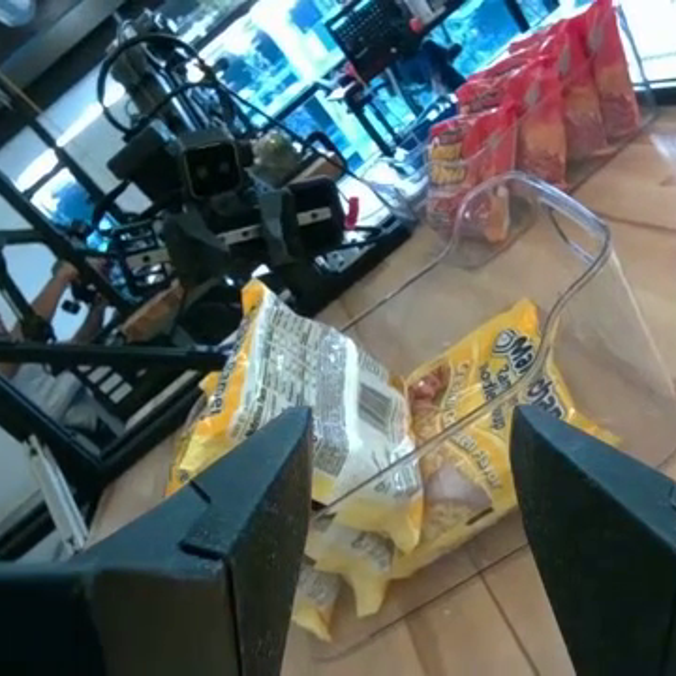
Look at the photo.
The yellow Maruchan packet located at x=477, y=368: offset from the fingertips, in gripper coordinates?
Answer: It's 5.7 centimetres right, 9.0 centimetres down and 23.9 centimetres forward.
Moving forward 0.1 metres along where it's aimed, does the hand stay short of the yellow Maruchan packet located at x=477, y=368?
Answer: yes
